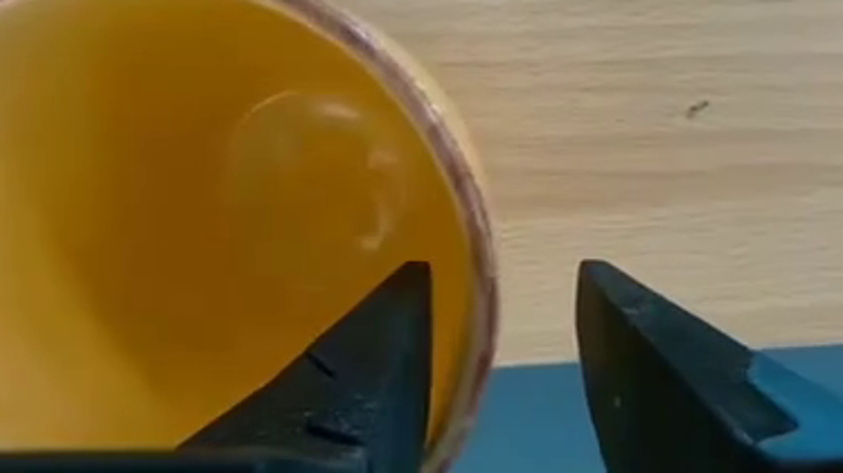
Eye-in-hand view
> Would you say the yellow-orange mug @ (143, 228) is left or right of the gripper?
left
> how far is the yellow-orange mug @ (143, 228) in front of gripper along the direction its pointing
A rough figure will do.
0.04 meters
